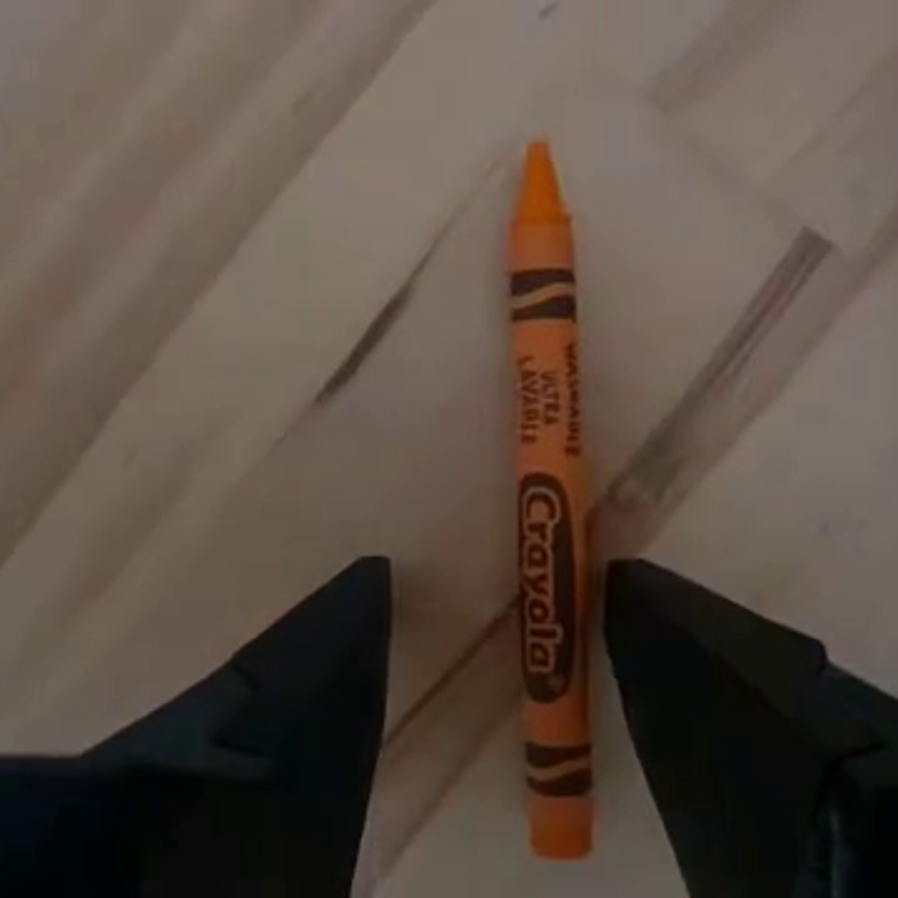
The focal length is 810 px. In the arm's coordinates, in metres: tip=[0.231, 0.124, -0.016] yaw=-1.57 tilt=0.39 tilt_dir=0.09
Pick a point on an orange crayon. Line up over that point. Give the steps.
Orange crayon: pixel (542, 497)
Spot straight below the gripper: (519, 597)
Gap right in the picture ~ 0.002 m
Gap up in the picture ~ 0.014 m
Picture right, in the arm's axes = (cos(yaw), sin(yaw)) = (cos(-1.57), sin(-1.57)) = (0.001, -1.000)
Picture up, in the arm's axes = (-sin(yaw), cos(yaw)) = (1.000, 0.001)
Move = gap right * picture right + gap up * picture up = 0.002 * (0.001, -1.000) + 0.014 * (1.000, 0.001) = (0.014, -0.002) m
Target = tip + move = (0.231, 0.124) + (0.014, -0.002) = (0.245, 0.122) m
Length of the move = sqrt(0.014**2 + (-0.002)**2) = 0.014 m
Lined up already (within 0.02 m)? 0.014 < 0.02, so yes
